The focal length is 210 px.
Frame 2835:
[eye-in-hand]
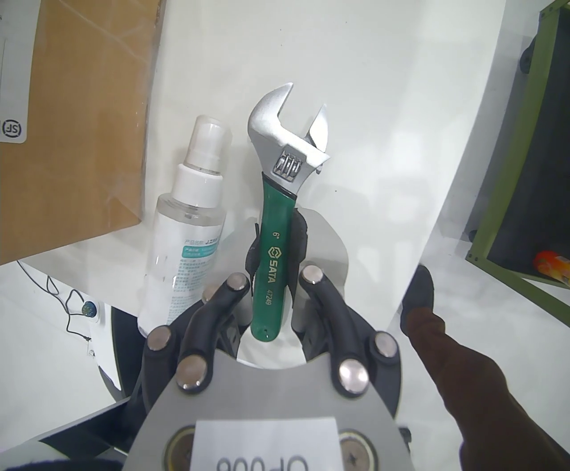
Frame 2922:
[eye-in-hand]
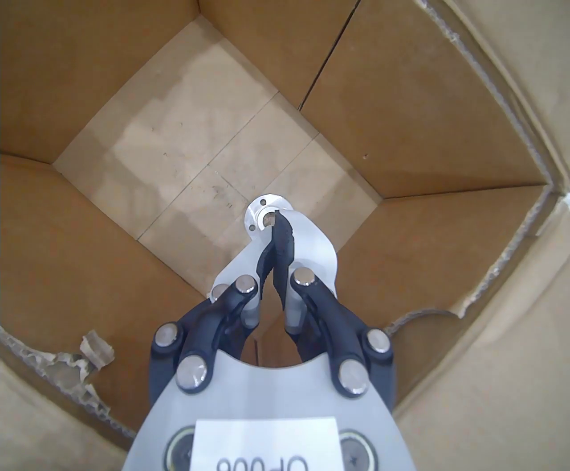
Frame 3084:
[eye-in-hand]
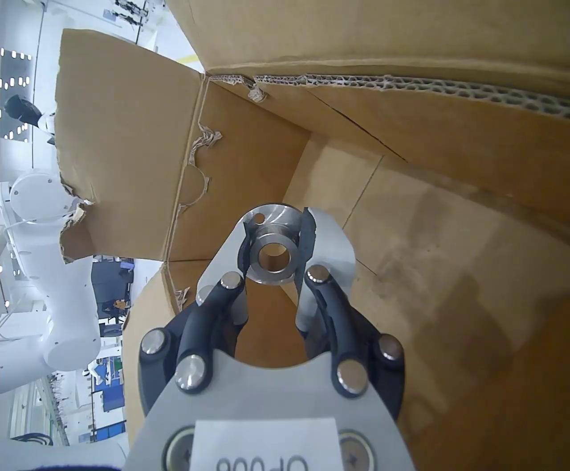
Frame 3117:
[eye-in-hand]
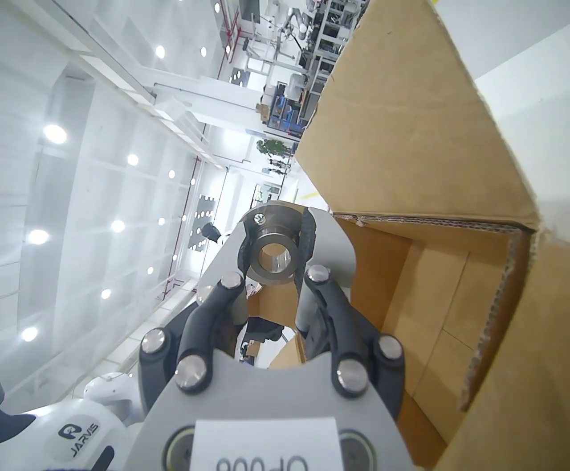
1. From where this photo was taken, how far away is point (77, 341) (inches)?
Approx. 157.6 inches.
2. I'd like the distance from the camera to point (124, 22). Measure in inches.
Approx. 121.3 inches.
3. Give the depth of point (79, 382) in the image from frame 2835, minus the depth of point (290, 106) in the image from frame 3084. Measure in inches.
43.7 inches.
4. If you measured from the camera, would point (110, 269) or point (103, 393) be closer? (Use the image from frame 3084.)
Point (103, 393).
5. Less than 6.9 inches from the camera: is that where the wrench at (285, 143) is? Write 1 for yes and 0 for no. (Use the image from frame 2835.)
1
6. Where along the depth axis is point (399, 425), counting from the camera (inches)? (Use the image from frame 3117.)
Approx. 9.1 inches.
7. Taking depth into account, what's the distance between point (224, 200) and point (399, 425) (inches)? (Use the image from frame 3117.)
Approx. 294.9 inches.
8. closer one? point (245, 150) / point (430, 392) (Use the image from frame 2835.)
Point (245, 150).
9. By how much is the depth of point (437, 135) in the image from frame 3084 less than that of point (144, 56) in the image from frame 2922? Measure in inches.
4.4 inches.
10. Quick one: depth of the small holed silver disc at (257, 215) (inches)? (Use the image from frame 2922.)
Approx. 9.0 inches.
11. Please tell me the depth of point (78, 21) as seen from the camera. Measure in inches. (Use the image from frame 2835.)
Approx. 3.3 inches.
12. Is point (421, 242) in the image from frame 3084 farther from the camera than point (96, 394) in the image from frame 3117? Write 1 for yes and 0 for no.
0
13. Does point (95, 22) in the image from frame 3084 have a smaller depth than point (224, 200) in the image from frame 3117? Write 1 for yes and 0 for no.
1
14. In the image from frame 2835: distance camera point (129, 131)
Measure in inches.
Approx. 5.1 inches.
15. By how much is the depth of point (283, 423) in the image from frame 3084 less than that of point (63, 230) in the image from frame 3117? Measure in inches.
128.3 inches.
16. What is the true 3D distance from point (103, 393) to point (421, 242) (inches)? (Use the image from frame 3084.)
Approx. 188.9 inches.
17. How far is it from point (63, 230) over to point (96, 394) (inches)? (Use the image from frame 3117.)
Approx. 164.0 inches.
